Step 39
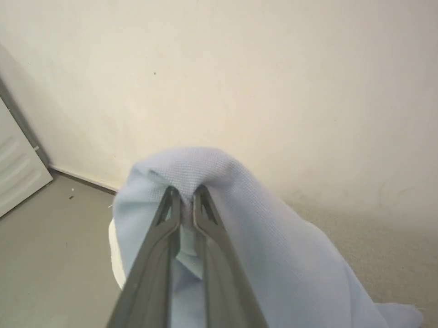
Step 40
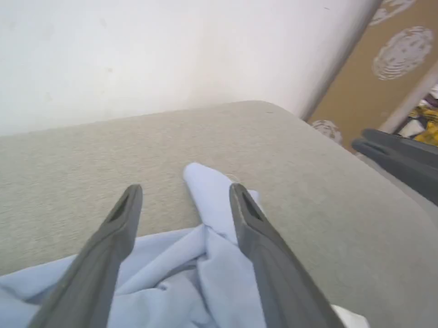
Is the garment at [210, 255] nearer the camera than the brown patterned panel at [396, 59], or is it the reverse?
The garment.

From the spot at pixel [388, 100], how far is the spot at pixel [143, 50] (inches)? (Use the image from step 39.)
19.4 inches.

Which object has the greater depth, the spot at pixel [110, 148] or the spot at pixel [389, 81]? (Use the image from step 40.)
The spot at pixel [389, 81].

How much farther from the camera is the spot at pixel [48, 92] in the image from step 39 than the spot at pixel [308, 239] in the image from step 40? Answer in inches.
18.9 inches.

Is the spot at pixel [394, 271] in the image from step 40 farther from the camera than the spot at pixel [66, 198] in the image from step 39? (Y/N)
N.

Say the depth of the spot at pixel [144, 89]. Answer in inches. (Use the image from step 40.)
20.6 inches.

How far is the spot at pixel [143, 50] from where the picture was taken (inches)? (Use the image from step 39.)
19.9 inches.

